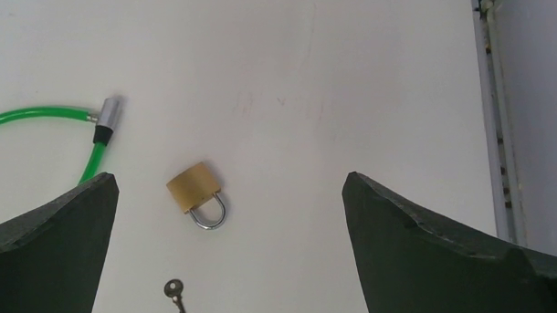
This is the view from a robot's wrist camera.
To pick up the brass padlock near column 195, row 187, how wide is it across? Answer: 4.8 cm
length the brass padlock near column 195, row 187 please Answer: 7.0 cm
I'd like to know the distance between the key near column 173, row 287 and the brass padlock near column 195, row 187. Answer: 10.5 cm
